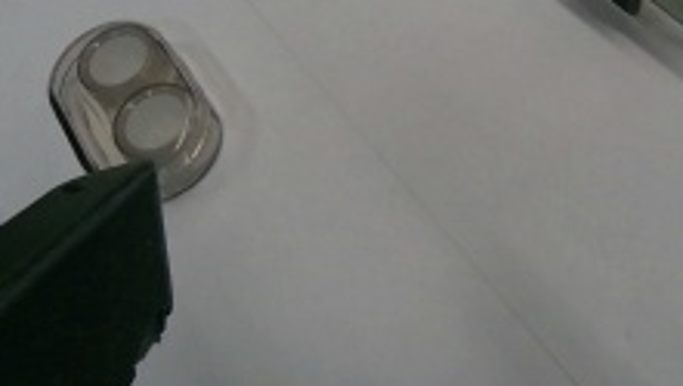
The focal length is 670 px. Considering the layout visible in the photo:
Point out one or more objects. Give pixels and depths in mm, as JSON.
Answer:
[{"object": "pack", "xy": [137, 106], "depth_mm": 214}]

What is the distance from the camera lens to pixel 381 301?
0.616 ft

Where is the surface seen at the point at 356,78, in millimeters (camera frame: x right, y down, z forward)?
(6, -37, 218)

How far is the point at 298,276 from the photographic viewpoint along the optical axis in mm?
198

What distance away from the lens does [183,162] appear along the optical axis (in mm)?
208

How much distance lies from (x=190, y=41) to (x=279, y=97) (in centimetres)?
4.4

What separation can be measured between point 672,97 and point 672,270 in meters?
0.052

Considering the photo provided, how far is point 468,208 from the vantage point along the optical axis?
0.624ft

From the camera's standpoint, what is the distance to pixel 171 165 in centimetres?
20.5

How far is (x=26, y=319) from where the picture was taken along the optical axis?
0.067m

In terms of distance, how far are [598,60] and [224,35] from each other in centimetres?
12.8

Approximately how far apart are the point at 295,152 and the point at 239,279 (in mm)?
42

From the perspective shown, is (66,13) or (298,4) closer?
(298,4)

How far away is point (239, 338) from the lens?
19.6 centimetres

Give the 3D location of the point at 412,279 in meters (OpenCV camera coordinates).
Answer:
(0.020, 0.024, 0.187)

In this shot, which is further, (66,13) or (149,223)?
(66,13)

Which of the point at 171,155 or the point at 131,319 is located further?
the point at 171,155

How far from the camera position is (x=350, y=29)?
22.6cm
